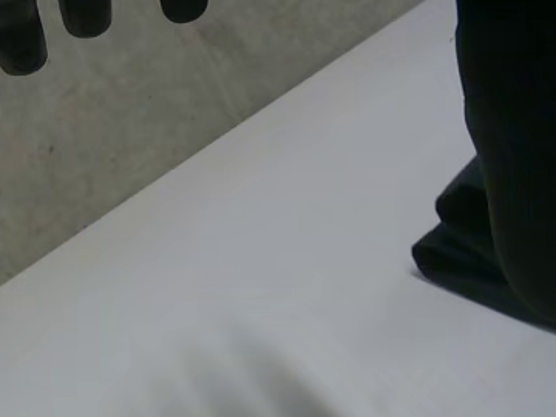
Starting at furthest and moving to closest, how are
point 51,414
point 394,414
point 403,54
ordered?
point 403,54
point 51,414
point 394,414

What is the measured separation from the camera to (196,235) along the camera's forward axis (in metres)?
0.52

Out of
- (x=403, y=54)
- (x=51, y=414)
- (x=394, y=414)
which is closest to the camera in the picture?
(x=394, y=414)

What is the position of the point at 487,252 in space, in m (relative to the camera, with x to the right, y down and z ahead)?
(0.094, 0.021, 0.287)

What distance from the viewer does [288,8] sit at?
0.76m

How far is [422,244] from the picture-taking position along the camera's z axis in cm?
32.3

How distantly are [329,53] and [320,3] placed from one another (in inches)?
2.38

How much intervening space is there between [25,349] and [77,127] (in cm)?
29.1

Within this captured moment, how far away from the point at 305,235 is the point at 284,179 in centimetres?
11.2

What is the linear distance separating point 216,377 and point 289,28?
538 mm

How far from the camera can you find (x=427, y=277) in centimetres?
32.1

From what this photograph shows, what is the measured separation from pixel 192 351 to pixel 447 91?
1.017ft

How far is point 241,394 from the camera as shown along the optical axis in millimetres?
308

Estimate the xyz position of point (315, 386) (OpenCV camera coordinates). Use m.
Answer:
(0.018, 0.085, 0.288)

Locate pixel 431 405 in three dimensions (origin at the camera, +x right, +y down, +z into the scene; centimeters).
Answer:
(6.2, 8.0, 24.9)

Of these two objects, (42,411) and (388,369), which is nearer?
(388,369)

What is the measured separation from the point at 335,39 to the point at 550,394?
0.63 meters

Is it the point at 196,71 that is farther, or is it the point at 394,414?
the point at 196,71

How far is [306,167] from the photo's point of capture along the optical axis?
528mm

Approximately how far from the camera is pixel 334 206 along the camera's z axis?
443 mm

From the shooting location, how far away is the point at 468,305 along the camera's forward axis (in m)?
0.29

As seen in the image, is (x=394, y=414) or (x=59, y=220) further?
(x=59, y=220)

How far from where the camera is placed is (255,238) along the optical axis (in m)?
0.46
